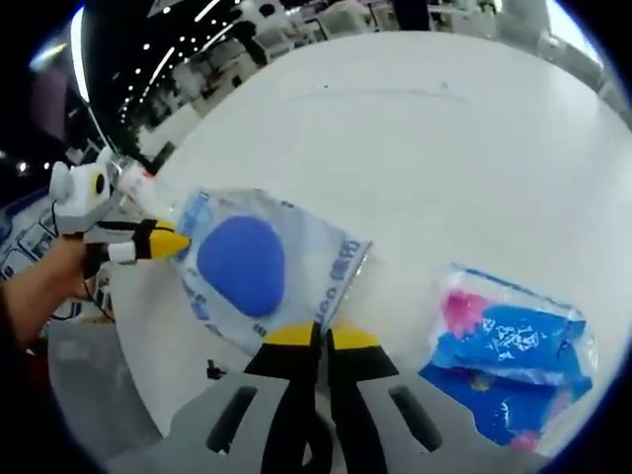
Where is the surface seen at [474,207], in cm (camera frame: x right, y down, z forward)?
(11.5, -1.9, 12.5)

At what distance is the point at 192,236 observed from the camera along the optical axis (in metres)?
0.209

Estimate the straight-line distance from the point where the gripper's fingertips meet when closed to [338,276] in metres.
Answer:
0.028

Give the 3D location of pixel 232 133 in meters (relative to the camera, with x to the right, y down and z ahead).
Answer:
(-0.171, -0.193, 0.351)

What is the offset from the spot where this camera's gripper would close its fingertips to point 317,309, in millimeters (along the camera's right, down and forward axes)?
(-13, -5, 3)

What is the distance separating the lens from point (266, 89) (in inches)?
17.40

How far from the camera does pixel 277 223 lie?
16.8 cm

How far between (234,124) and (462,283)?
46.1 centimetres

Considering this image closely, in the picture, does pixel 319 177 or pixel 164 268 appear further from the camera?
pixel 164 268

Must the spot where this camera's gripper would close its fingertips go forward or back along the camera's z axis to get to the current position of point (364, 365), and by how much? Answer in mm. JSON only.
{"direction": "back", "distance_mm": 60}

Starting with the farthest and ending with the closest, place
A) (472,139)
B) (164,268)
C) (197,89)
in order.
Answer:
1. (197,89)
2. (164,268)
3. (472,139)

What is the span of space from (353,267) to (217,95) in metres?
5.371

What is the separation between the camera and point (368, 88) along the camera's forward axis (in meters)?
0.258

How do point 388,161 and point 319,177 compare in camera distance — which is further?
point 319,177

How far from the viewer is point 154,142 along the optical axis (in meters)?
1.372

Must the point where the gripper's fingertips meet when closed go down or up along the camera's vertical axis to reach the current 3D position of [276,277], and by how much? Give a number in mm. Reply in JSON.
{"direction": "up", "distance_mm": 22}

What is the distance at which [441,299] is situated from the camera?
0.109 meters

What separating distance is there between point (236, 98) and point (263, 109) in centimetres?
28.4

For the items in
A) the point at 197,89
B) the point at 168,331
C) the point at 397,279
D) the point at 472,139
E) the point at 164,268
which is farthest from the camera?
the point at 197,89

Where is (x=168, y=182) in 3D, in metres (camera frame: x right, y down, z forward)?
(-0.363, -0.121, 0.394)

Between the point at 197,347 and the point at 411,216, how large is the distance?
0.730 ft

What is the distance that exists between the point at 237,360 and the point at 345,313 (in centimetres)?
9.7

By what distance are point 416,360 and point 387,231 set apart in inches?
3.55

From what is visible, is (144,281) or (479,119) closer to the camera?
(479,119)

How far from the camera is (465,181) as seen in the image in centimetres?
13.7

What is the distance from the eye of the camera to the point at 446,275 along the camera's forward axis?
114 millimetres

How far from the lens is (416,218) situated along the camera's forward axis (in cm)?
14.0
